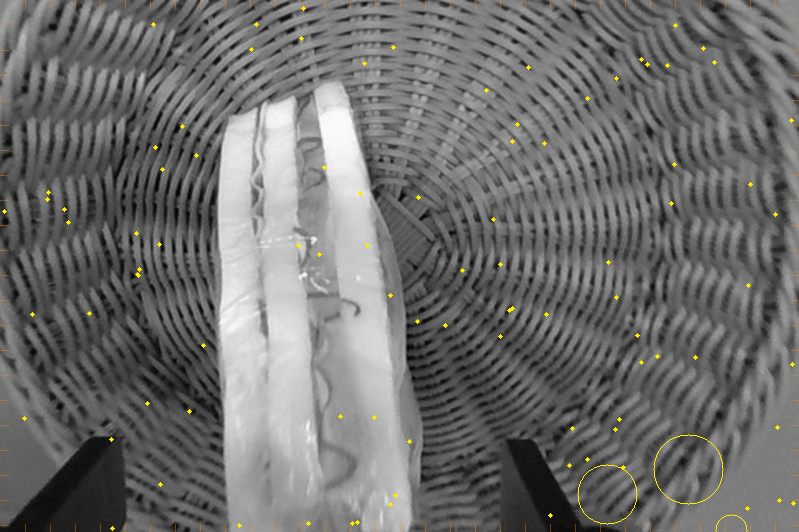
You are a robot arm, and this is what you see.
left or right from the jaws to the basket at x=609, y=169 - right
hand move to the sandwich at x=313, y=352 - left by 0.1 in, up by 0.8 in and forward by 0.7 in
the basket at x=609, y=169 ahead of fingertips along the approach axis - 3.6 in
